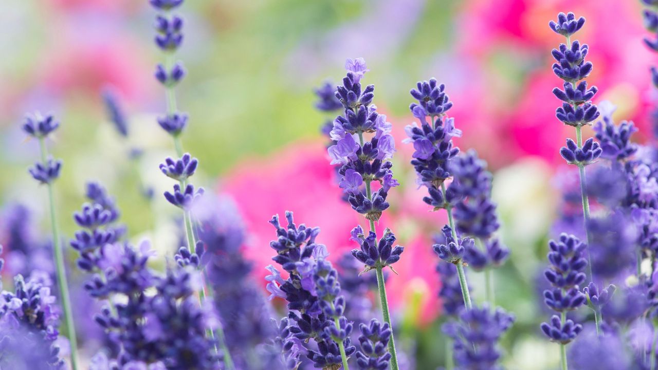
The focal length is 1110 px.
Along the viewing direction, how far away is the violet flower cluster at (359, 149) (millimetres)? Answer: 374mm
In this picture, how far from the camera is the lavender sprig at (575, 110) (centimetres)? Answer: 38.3cm
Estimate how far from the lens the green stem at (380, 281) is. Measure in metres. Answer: 0.368m
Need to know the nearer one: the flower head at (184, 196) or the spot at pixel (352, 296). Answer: the flower head at (184, 196)
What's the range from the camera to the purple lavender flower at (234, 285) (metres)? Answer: 0.354m
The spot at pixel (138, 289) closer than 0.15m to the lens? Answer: no
